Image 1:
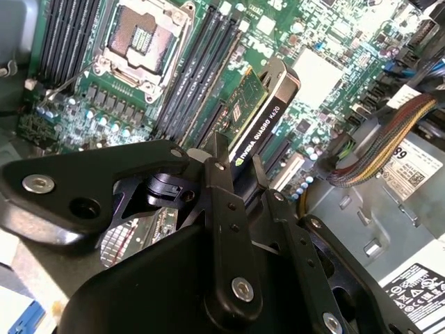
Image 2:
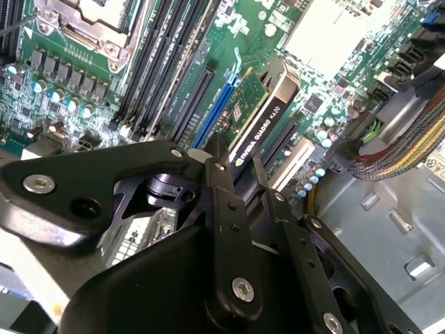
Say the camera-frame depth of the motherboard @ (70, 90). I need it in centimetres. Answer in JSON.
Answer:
{"value_cm": 22.5}
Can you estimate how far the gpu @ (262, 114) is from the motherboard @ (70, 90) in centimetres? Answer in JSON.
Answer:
{"value_cm": 17.8}
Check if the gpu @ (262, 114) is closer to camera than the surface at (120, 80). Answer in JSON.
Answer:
{"value": true}
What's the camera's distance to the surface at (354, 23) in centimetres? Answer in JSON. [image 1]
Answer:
{"value_cm": 24.5}
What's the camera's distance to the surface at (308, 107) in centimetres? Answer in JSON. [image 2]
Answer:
{"value_cm": 22.6}
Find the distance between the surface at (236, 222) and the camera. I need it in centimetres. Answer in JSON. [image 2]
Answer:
{"value_cm": 8.6}
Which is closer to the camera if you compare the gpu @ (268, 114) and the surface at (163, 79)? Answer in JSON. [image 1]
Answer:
{"value": "gpu @ (268, 114)"}
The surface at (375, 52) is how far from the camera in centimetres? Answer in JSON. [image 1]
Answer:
{"value_cm": 25.4}
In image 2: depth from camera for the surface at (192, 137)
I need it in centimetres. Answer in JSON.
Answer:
{"value_cm": 24.2}
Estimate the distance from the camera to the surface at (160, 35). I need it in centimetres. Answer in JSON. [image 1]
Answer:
{"value_cm": 25.1}
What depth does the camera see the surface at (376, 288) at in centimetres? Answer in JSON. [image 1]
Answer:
{"value_cm": 9.1}
